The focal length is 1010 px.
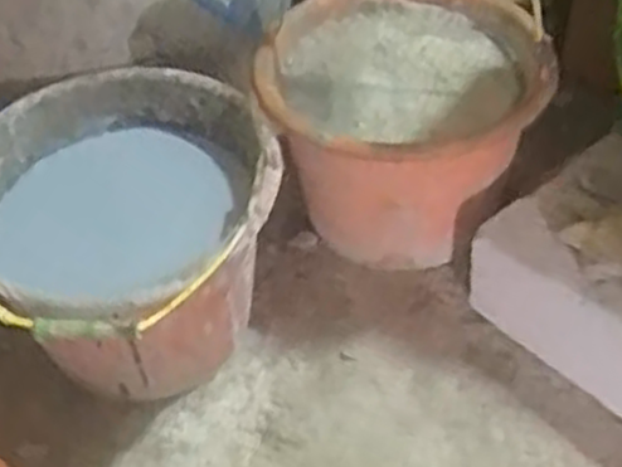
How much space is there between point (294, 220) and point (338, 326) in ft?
0.439

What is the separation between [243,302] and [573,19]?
20.78 inches

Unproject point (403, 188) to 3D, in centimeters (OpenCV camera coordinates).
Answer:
(8.1, -3.9, 87.6)

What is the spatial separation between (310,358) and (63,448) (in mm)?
230

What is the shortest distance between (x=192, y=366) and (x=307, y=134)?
225mm

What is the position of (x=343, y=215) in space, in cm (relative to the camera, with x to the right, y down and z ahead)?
(3.0, -1.7, 94.4)

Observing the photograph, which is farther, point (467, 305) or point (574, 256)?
point (467, 305)

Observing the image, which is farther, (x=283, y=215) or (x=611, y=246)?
(x=283, y=215)

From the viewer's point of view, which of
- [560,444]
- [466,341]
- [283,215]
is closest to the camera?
[560,444]

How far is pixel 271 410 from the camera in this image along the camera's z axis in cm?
88.8

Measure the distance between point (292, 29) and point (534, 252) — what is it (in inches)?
13.22

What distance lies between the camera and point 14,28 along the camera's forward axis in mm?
898

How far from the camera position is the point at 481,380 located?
0.881 meters

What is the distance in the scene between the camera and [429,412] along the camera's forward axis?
86.7cm

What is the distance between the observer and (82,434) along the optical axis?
0.900m

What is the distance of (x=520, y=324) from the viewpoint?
88.8 cm

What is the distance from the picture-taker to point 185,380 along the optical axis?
2.919ft

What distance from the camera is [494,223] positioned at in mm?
877

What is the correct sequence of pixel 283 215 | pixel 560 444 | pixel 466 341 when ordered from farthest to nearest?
pixel 283 215 → pixel 466 341 → pixel 560 444

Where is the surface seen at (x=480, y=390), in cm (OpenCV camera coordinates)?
(14.7, 13.6, 87.2)

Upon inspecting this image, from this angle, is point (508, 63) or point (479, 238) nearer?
point (479, 238)

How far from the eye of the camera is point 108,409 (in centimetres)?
90.3

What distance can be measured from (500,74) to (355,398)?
0.326 metres
